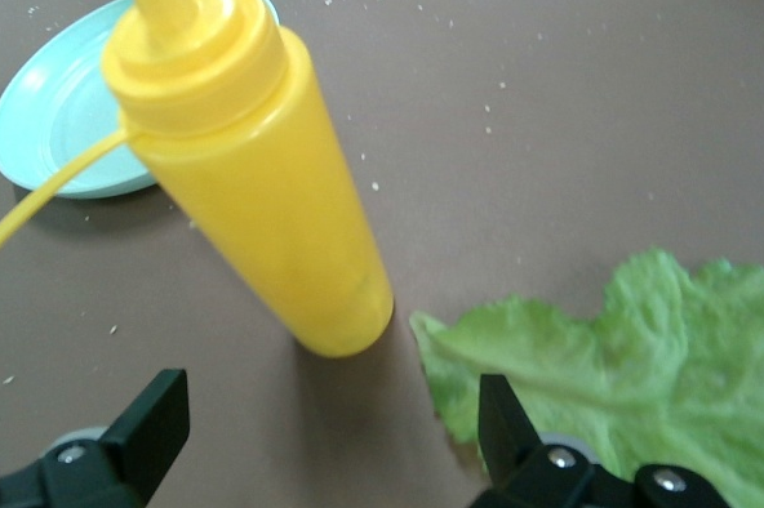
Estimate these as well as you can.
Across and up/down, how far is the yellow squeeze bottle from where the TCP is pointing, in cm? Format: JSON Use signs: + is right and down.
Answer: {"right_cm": -1.9, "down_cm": -8.3}
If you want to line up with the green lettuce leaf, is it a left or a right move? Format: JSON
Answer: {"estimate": "right"}
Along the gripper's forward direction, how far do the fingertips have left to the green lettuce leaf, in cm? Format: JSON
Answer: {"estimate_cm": 0.6}
